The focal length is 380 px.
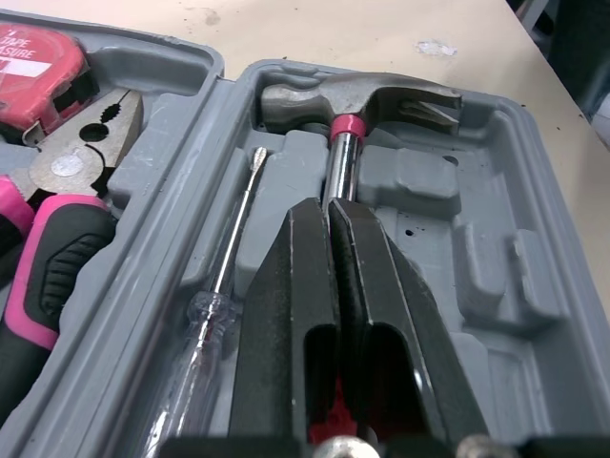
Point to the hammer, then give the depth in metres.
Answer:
(357, 96), 0.133 metres

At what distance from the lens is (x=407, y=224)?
0.123m

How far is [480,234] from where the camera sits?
113mm

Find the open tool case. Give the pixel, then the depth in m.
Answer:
(476, 248), 0.109 m

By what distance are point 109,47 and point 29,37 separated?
0.029m

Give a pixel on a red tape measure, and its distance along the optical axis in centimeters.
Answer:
(37, 71), 13.3 centimeters

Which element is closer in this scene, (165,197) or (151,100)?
(165,197)

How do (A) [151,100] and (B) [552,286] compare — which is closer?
(B) [552,286]

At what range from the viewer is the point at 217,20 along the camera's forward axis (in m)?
0.222

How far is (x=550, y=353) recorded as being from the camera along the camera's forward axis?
3.76 inches

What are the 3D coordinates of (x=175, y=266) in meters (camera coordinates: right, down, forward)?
(-0.032, 0.009, 0.093)

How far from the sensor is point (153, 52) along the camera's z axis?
15.1 cm

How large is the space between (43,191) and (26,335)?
0.149 feet

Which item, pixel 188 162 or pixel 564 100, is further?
pixel 564 100

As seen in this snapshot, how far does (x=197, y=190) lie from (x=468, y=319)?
3.35 inches

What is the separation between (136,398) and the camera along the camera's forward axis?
78 mm

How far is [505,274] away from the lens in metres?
0.105

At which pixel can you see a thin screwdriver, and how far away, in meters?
(225,278), 0.100 meters

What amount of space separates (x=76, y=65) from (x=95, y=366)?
11.7 cm

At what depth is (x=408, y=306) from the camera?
2.39 inches

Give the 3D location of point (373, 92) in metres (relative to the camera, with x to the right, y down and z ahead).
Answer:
(0.024, -0.049, 0.132)
